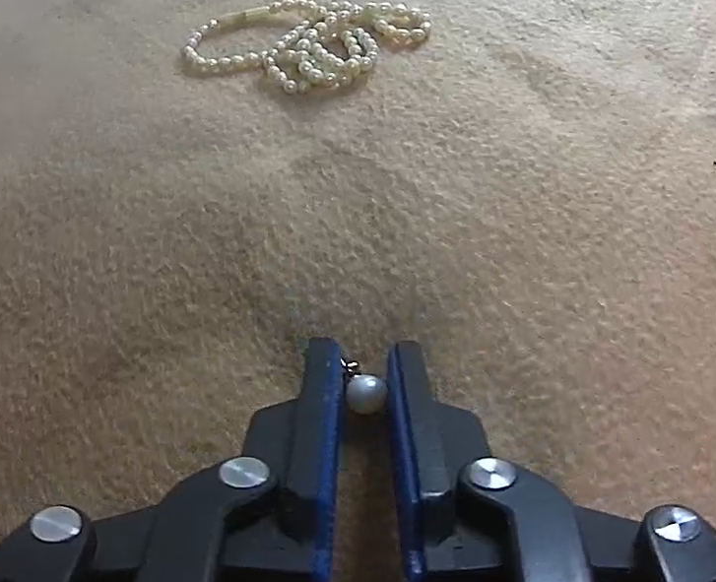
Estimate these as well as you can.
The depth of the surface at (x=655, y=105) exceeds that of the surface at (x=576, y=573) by 9.7 cm.
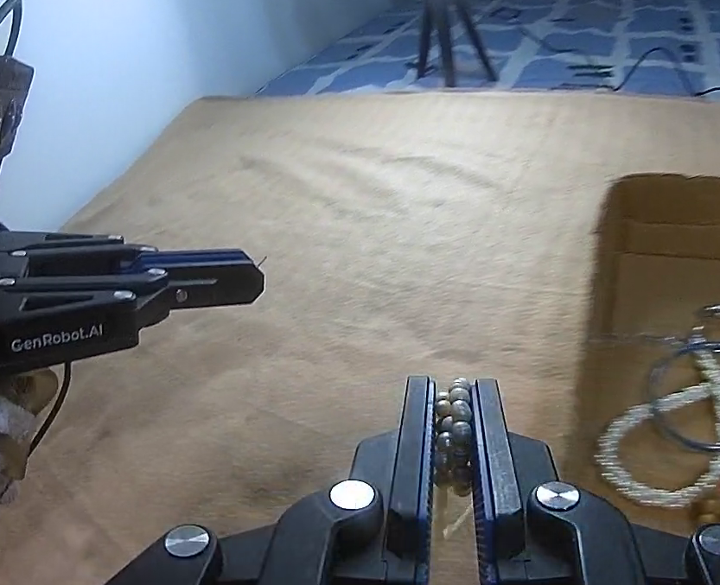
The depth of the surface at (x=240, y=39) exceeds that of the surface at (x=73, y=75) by 23.7 cm.
